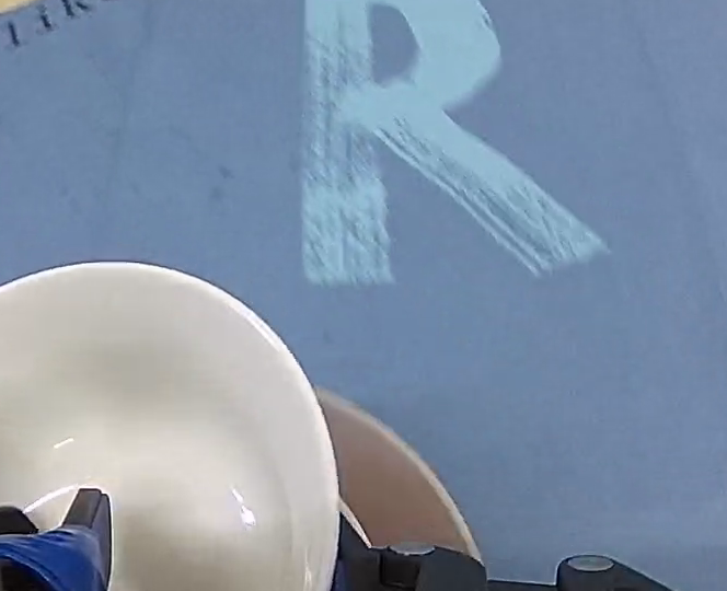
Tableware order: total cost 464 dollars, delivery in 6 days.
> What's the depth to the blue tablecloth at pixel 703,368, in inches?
10.5 in.
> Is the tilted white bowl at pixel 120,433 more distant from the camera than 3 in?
Yes.
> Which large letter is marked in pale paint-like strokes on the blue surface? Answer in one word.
R
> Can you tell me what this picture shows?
A glossy white bowl is held near dark gripper parts above a blue surface printed with light blue lettering, with a brownish round-edged object partly hidden behind the bowl.
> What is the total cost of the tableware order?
The total cost is 464 dollars.
